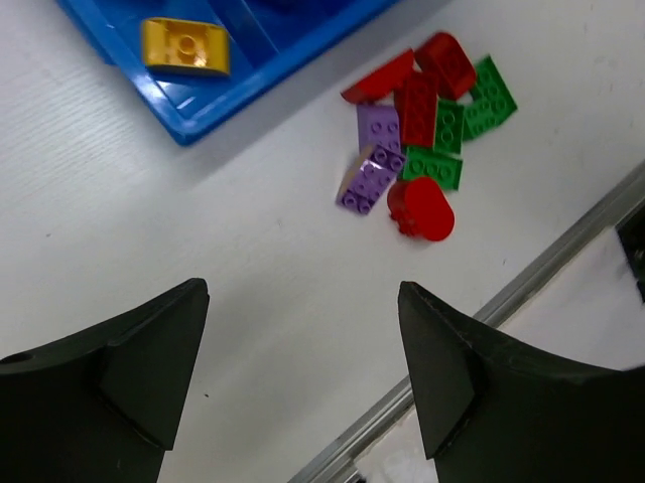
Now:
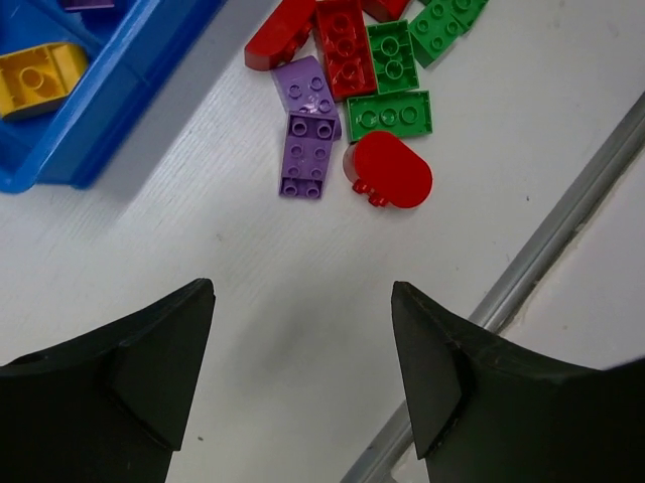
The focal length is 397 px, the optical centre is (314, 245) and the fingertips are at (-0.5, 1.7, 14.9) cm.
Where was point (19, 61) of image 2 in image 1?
[184, 28]
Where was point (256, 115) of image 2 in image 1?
[336, 134]
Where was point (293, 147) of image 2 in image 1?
[370, 169]
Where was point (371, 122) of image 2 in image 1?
[418, 169]
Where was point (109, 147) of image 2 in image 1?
[220, 119]
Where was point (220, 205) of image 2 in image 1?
[288, 196]
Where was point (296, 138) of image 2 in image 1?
[375, 163]
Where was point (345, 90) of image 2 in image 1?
[411, 139]
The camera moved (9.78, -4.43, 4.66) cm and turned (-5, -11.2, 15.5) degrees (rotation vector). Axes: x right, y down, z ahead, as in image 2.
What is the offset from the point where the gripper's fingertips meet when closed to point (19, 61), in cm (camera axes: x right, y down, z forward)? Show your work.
In image 1: (184, 28)
Lens distortion: small
With the camera's turn undone = (184, 28) rotated by (5, 11.2, -15.5) degrees = (204, 28)
Parallax in x = 204 - 19 = 185 px
Pixels from centre = 204 - 314 = -110 px
Depth = (focal length * move right - pixels from centre * move ahead) / parallax = (397 * 9.78 - (-110) * 4.66) / 185 = (3882.66 - (-512.6)) / 185 = 4395.26 / 185 = 23.8 cm
Right of the camera ≈ -18.0 cm
Down from the camera ≈ -11.1 cm
Offset = (right, down, depth) - fingertips = (-18.0, -11.1, 23.8) - (-0.5, 1.7, 14.9) = (-17.5, -12.8, 8.9) cm
Would the fingertips close on that exact spot? no
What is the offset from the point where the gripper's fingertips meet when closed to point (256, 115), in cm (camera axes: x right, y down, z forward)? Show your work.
In image 1: (336, 134)
Lens distortion: small
With the camera's turn undone = (336, 134) rotated by (5, 11.2, -15.5) degrees = (379, 80)
Parallax in x = 379 - 256 = 123 px
Pixels from centre = 379 - 314 = 65 px
Depth = (focal length * move right - pixels from centre * move ahead) / parallax = (397 * 9.78 - 65 * 4.66) / 123 = (3882.66 - 302.9) / 123 = 3579.76 / 123 = 29.1 cm
Right of the camera = (x - centre x) * depth / focal length = (256 - 314) * 29.1 / 397 = -4.3 cm
Down from the camera = (y - centre y) * depth / focal length = (115 - 245) * 29.1 / 397 = -9.5 cm
Offset = (right, down, depth) - fingertips = (-4.3, -9.5, 29.1) - (-0.5, 1.7, 14.9) = (-3.8, -11.2, 14.2) cm
Would the fingertips close on that exact spot? no
